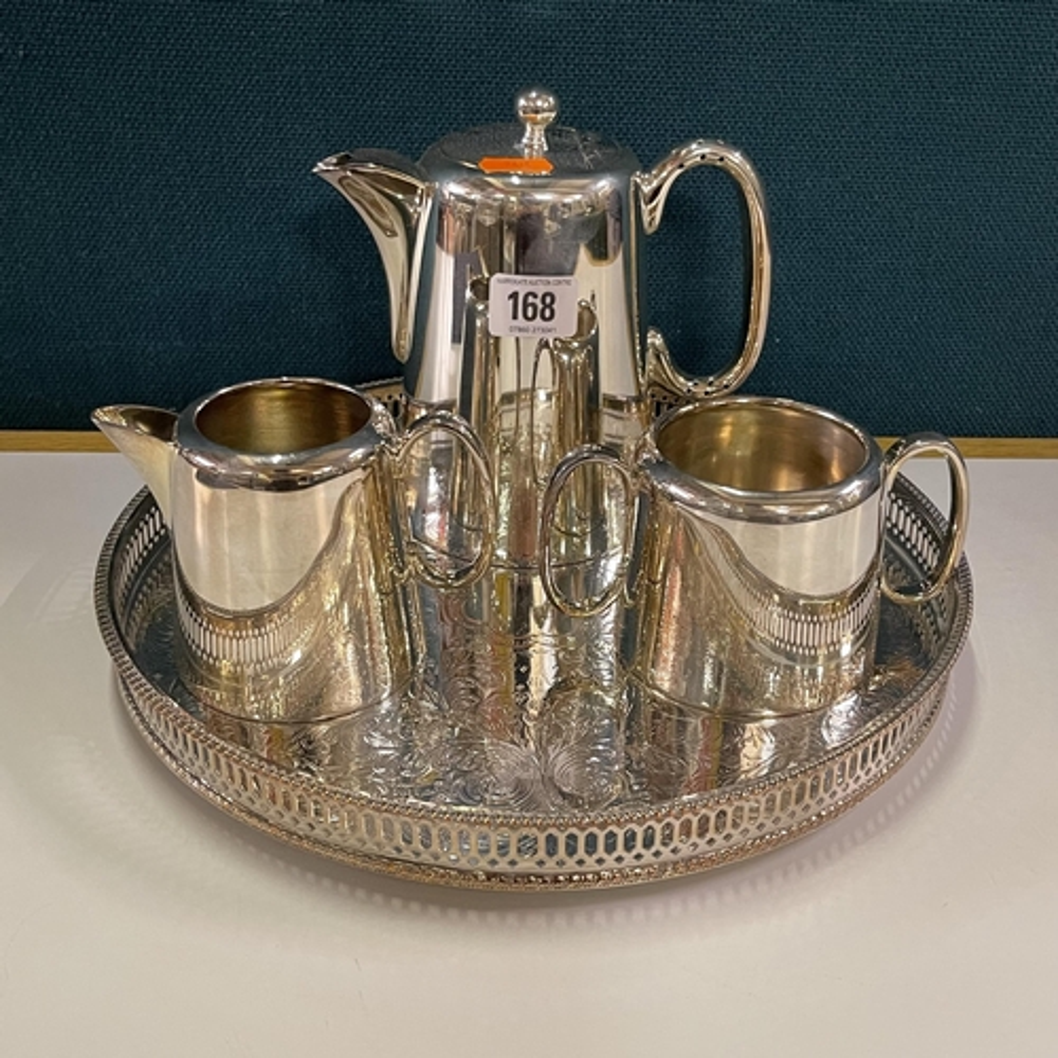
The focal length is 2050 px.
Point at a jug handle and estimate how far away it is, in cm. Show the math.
Position in the image: (758, 269)
Opposite edges: (705, 396), (714, 140)
Apparent span = sqrt((714 - 705)^2 + (396 - 140)^2) = 256 px
Real span: about 10.8 cm
Distance = focal length * real span / apparent span = 2050 * 10.8 / 256 = 86.5 cm
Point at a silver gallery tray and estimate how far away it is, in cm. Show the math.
Position in the image: (546, 767)
Opposite edges: (147, 741), (915, 748)
Apparent span = sqrt((915 - 147)^2 + (748 - 741)^2) = 768 px
Real span: about 27.9 cm
Distance = focal length * real span / apparent span = 2050 * 27.9 / 768 = 74.5 cm
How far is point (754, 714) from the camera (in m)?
0.764
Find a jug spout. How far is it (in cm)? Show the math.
Position in the image: (388, 223)
Opposite edges: (369, 151), (407, 358)
Apparent span = sqrt((407 - 369)^2 + (358 - 151)^2) = 210 px
Real span: about 8.4 cm
Distance = focal length * real span / apparent span = 2050 * 8.4 / 210 = 82.0 cm
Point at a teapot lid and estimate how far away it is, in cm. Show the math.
Position in the image: (527, 147)
Opposite edges: (422, 157), (627, 149)
Apparent span = sqrt((627 - 422)^2 + (157 - 149)^2) = 205 px
Real span: about 8.0 cm
Distance = focal length * real span / apparent span = 2050 * 8.0 / 205 = 80.0 cm
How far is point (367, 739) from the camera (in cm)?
76.0
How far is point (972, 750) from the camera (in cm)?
78.1
